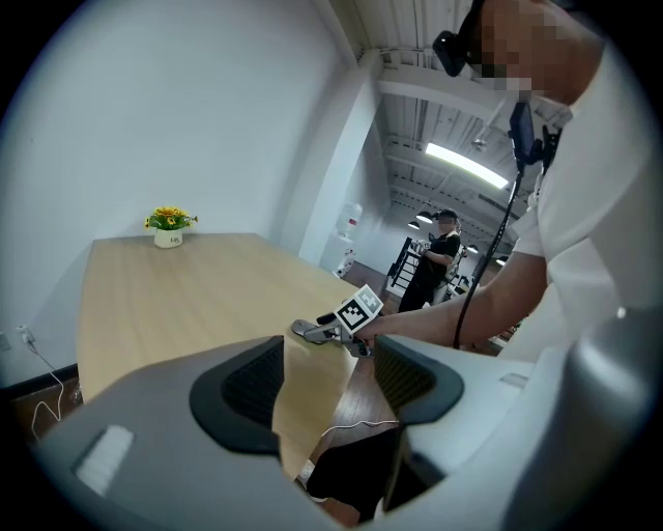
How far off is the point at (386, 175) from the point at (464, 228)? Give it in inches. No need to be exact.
111

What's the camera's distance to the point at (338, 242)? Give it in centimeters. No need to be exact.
185

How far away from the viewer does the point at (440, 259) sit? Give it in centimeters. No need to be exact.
131

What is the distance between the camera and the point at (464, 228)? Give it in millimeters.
3797

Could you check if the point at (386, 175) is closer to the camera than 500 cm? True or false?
true

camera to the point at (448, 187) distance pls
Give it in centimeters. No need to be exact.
302

